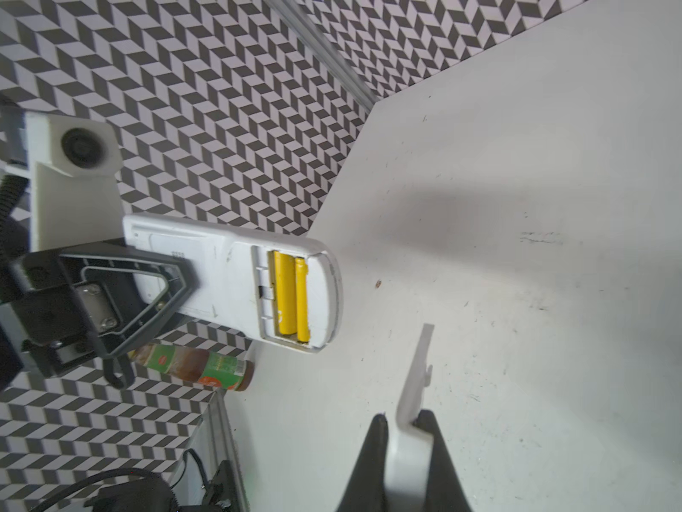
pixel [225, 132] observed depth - 64.7 cm
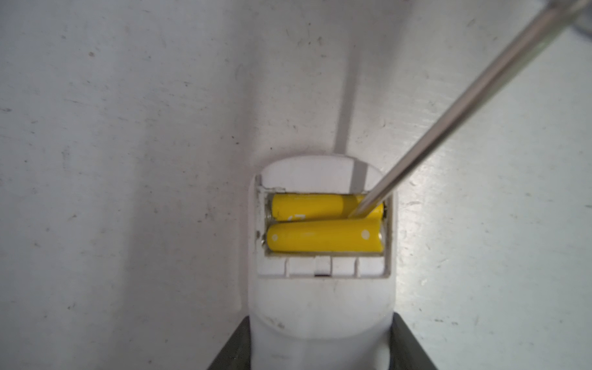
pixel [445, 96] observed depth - 9.1 cm
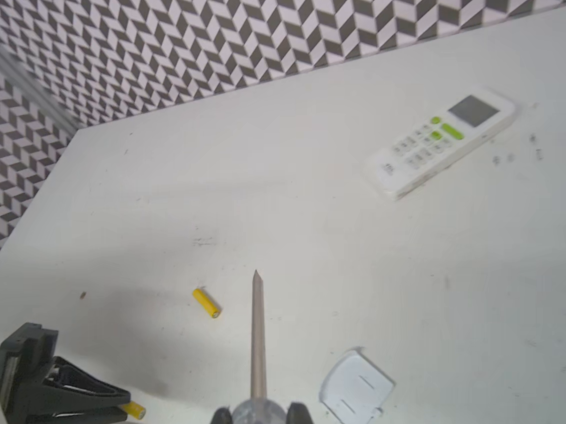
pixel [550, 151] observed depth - 32.4 cm
